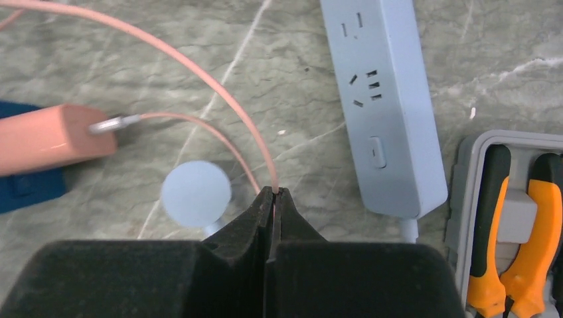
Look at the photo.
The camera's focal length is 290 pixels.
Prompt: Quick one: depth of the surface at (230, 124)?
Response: 0.187 meters.

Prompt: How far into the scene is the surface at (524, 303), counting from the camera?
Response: 0.178 meters.

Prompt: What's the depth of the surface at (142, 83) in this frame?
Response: 0.182 meters.

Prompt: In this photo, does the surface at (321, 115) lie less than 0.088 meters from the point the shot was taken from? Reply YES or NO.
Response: NO.

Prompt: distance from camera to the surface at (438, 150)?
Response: 0.152 meters.

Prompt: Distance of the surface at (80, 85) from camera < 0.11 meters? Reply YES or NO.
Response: NO.

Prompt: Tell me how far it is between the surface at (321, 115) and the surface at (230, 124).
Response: 0.059 meters.

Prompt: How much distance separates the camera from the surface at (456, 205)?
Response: 0.182 meters.

